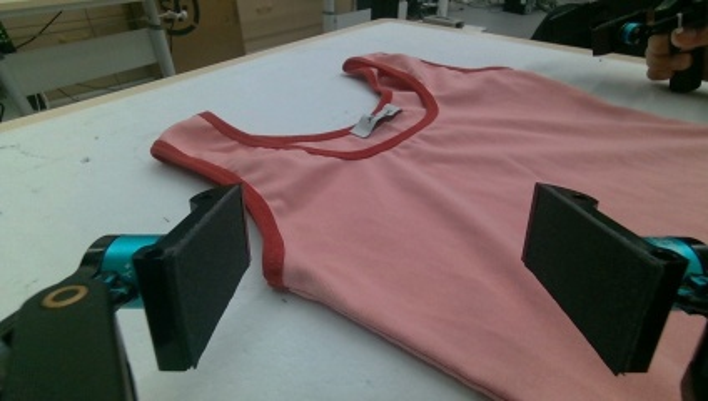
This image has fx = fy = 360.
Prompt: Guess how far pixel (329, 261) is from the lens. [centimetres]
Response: ~17.4 cm

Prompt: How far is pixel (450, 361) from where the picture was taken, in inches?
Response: ~5.3 in

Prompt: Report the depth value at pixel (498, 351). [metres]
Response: ~0.138 m

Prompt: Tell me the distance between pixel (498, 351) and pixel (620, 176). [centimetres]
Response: ~17.2 cm

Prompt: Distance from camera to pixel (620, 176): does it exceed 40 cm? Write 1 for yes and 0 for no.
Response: 0

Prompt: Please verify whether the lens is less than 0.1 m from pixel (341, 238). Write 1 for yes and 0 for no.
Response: 0

